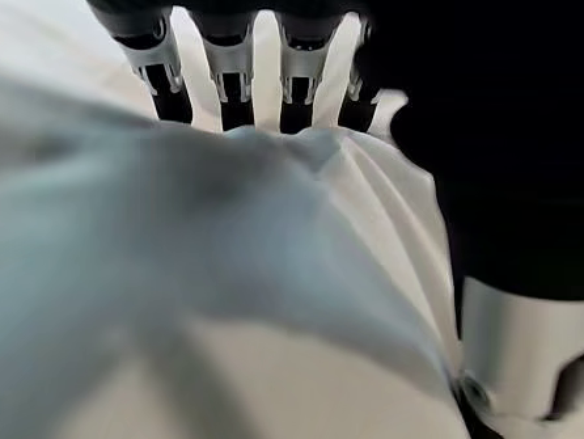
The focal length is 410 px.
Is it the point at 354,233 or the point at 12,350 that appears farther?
the point at 354,233

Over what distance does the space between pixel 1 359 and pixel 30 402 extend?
0.048 ft

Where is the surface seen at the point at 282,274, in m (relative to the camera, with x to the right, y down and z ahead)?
(-0.003, 0.017, 0.129)

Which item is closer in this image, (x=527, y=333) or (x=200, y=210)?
(x=527, y=333)

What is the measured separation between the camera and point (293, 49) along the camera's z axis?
13.5cm

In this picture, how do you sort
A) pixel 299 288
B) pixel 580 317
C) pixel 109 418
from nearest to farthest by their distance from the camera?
pixel 580 317, pixel 109 418, pixel 299 288

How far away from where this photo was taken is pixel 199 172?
0.484ft

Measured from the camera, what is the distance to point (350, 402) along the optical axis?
11.1 centimetres

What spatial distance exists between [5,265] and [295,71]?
111 millimetres

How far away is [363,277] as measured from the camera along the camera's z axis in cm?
13.2

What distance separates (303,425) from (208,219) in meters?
0.07

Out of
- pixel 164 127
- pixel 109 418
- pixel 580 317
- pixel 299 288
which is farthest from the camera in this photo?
pixel 164 127

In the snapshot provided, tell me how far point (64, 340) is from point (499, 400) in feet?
0.35

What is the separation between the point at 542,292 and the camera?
0.07 metres

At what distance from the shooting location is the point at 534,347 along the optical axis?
0.07m

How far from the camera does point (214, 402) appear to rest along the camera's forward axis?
0.355ft

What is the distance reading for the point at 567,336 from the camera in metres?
0.07

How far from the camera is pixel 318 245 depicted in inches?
5.35

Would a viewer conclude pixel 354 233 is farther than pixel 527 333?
Yes

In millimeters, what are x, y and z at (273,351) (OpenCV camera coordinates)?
(-6, 37, 116)

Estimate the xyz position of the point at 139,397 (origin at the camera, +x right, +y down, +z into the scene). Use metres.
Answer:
(-0.040, 0.046, 0.107)

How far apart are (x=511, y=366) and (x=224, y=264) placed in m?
0.08
